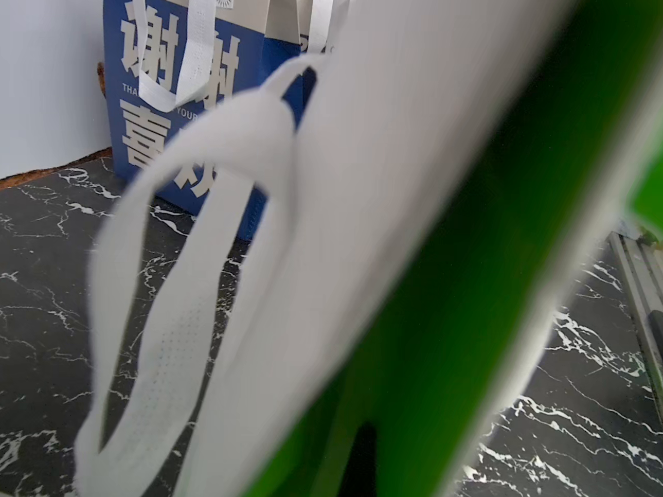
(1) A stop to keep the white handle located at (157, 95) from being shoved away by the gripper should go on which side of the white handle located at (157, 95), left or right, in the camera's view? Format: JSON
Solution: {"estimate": "left"}
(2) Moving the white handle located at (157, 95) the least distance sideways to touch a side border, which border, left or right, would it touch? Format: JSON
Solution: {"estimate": "left"}
